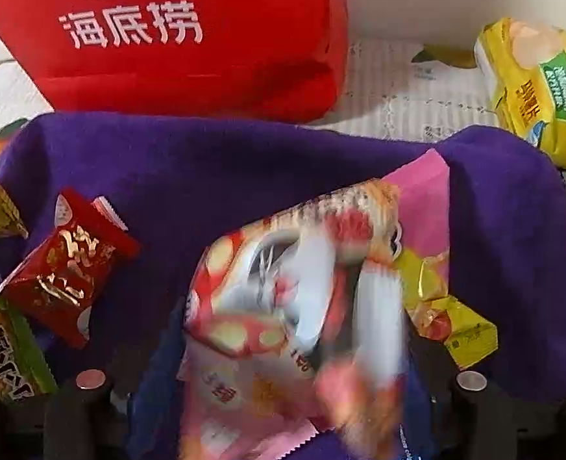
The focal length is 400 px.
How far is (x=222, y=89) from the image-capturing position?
0.23m

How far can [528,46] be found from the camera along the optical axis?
20.5 cm

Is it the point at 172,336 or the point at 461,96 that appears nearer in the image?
the point at 172,336

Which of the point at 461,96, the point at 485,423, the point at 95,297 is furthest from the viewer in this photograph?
the point at 461,96

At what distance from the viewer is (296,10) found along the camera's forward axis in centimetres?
17.5

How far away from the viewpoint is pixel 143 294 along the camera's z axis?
21.7 centimetres

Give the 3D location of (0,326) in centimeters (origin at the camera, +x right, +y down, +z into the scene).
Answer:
(-14.9, 5.4, 17.0)

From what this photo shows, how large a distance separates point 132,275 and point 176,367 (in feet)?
0.46

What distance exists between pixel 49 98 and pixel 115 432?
291 millimetres

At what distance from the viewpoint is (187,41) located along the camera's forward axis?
199 millimetres

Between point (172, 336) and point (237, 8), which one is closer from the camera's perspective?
point (172, 336)

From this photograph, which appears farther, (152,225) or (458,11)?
(458,11)

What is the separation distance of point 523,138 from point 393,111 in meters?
0.10

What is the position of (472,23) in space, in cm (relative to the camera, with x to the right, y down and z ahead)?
(15.7, -16.7, 27.0)

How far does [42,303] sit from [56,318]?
0.01 meters

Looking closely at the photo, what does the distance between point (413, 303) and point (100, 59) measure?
23.1 cm

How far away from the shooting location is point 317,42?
194mm

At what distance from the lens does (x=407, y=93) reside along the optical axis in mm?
270

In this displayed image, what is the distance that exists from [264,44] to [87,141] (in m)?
0.14

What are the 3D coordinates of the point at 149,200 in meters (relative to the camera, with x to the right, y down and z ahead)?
(-0.084, -0.018, 0.242)

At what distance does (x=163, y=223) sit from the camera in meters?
0.23

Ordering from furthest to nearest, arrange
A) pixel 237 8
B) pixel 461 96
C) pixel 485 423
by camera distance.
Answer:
pixel 461 96 > pixel 237 8 > pixel 485 423

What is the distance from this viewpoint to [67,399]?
0.230ft
